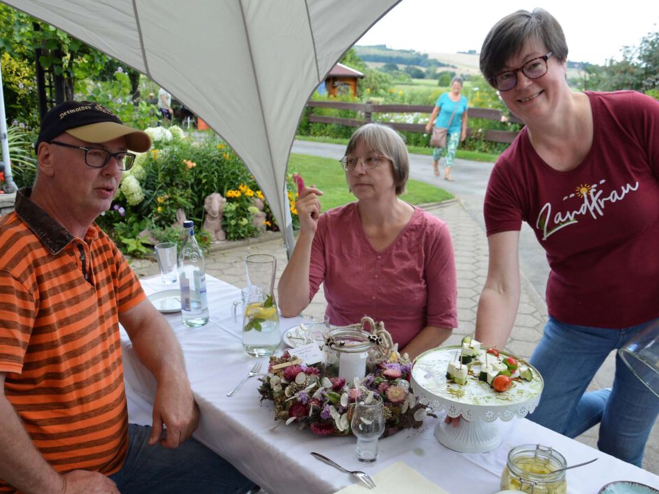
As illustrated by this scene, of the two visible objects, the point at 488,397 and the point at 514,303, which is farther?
the point at 514,303

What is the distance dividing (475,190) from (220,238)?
5.07 metres

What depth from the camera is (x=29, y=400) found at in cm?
148

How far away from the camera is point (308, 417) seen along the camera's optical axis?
138 cm

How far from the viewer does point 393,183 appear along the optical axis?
231 cm

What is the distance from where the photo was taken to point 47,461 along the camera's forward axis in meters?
1.46

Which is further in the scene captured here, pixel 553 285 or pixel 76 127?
pixel 553 285

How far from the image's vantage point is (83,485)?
1.46 m

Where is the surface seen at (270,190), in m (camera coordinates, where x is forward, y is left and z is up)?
(2.35, 0.27, 0.26)

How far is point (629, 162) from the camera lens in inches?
68.0

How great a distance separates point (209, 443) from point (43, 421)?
492mm

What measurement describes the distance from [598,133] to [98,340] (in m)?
1.79

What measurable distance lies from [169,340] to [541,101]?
1508 millimetres

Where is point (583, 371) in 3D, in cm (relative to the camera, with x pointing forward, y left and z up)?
(199, -99, -49)

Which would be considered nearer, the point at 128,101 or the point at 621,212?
the point at 621,212

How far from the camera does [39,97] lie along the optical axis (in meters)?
5.69

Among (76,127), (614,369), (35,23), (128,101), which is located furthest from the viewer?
(128,101)

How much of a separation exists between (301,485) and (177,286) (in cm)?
153

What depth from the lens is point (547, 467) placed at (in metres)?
1.12

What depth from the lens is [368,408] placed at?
49.1 inches

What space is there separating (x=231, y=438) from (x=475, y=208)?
7132 mm

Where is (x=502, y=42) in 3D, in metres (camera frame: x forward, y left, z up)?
(1.60, -0.54, 0.64)

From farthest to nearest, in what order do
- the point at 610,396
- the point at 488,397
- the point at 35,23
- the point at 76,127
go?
1. the point at 35,23
2. the point at 610,396
3. the point at 76,127
4. the point at 488,397
